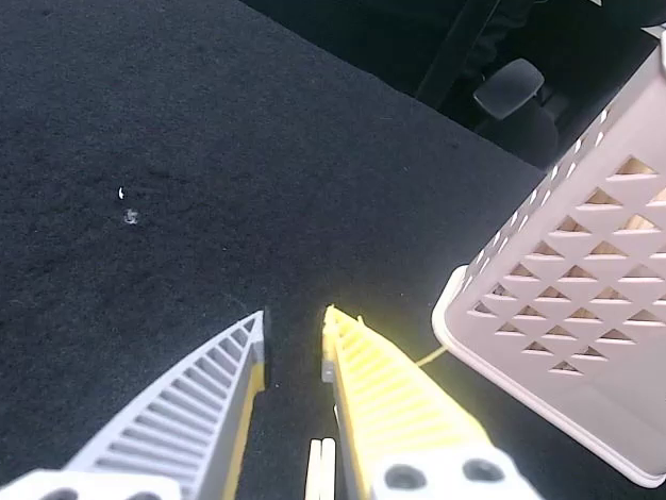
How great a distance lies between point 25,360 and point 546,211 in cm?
21.5

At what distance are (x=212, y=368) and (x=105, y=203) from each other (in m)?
0.165

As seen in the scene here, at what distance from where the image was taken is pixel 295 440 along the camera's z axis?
201mm

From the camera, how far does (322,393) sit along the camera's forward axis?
21.9 centimetres

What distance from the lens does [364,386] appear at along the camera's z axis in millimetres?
107

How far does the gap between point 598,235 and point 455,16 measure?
19.92 inches

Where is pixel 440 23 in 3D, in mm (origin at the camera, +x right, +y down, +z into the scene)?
(137, -287, 617)

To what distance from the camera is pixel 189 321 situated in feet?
0.714

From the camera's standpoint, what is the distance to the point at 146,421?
9.2cm

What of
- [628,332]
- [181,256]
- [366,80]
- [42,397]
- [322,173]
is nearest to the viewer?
[42,397]

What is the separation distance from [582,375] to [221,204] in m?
0.202

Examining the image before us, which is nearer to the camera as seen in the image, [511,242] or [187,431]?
[187,431]

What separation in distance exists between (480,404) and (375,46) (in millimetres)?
544

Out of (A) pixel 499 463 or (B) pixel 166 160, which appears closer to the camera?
(A) pixel 499 463

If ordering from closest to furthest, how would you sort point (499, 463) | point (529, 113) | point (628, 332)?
point (499, 463) < point (628, 332) < point (529, 113)

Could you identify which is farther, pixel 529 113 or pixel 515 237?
pixel 529 113

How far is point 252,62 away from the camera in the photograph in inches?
14.77

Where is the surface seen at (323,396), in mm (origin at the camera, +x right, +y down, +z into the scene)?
(-4, 66, 218)

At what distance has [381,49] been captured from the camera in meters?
0.660

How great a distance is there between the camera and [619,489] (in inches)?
9.57

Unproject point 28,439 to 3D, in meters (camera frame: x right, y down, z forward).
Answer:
(-0.107, 0.066, 0.167)

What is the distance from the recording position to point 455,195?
1.171 ft

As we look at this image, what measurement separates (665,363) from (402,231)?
15.2cm
